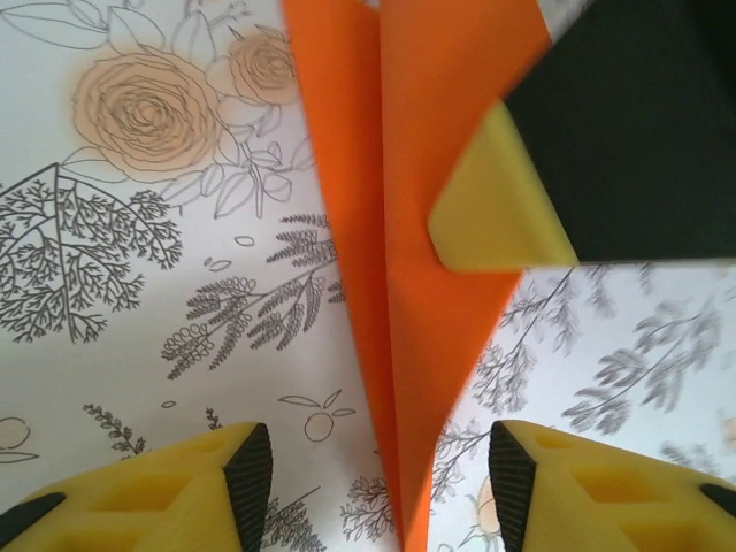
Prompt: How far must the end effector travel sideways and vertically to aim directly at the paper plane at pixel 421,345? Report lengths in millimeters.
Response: right by 11 mm, up by 3 mm

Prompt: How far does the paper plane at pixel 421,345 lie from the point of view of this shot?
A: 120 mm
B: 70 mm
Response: A

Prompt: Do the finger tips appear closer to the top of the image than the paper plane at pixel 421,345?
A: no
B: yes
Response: A

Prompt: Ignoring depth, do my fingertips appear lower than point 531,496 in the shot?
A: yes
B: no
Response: B

